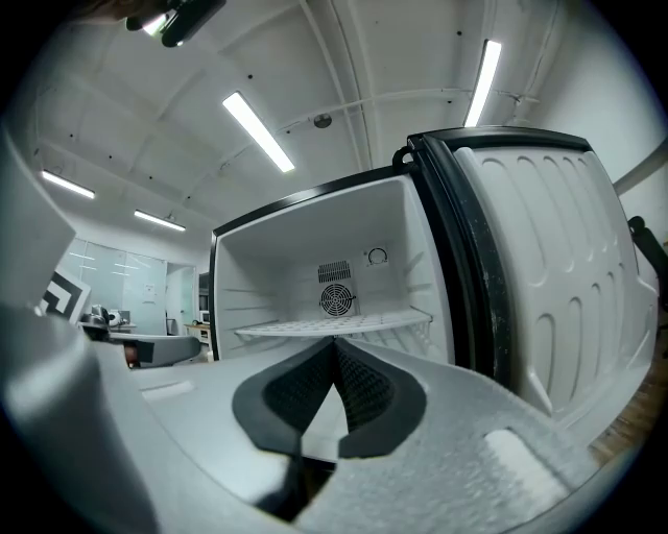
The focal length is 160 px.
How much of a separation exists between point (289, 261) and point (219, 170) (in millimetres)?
2553

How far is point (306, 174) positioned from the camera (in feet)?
8.077

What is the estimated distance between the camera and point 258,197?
264.0cm

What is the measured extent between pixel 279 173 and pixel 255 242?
8.117 feet

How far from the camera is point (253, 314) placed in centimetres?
33.6

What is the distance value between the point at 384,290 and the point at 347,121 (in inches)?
90.21

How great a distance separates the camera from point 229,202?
2.572 m

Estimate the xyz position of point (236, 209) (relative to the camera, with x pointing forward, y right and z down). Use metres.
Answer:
(2.784, -1.947, -1.038)

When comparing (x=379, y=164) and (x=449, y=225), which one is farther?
(x=379, y=164)

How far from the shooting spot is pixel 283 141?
1.834 m

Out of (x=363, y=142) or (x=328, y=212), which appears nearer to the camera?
(x=328, y=212)

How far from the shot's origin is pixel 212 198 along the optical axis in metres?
2.357

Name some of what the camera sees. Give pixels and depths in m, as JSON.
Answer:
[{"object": "round fan grille", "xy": [337, 298], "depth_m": 0.390}]

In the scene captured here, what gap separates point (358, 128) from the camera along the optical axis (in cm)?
179.4

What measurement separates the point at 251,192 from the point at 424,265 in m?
3.044

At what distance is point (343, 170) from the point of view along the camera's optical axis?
2.489m

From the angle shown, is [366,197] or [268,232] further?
[268,232]

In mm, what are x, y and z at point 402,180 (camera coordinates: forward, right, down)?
(193, 94, -110)
